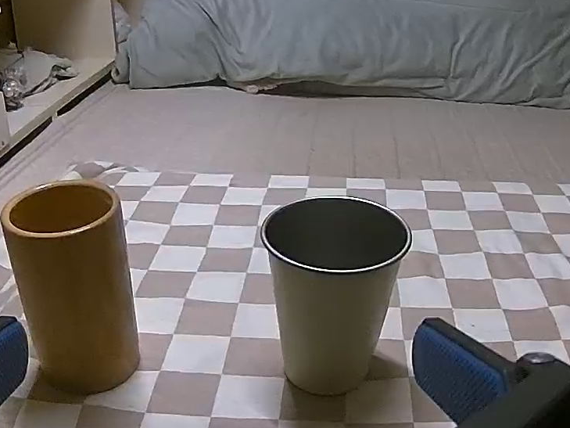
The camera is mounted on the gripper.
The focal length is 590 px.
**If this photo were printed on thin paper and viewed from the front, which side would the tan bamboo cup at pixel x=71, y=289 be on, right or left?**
left

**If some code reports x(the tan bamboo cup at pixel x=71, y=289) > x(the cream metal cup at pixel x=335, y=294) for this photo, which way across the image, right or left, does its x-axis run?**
left

